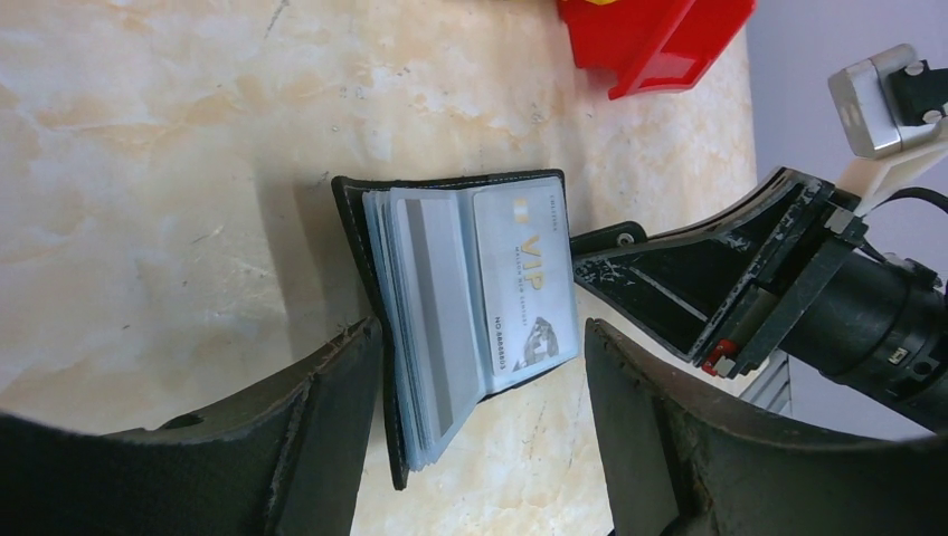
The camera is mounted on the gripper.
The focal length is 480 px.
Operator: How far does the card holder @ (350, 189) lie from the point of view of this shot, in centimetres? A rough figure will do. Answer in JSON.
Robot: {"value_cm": 15}
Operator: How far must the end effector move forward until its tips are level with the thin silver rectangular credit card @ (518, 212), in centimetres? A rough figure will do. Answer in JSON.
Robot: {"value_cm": 9}
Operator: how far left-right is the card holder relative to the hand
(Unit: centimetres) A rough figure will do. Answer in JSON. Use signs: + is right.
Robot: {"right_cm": -4}
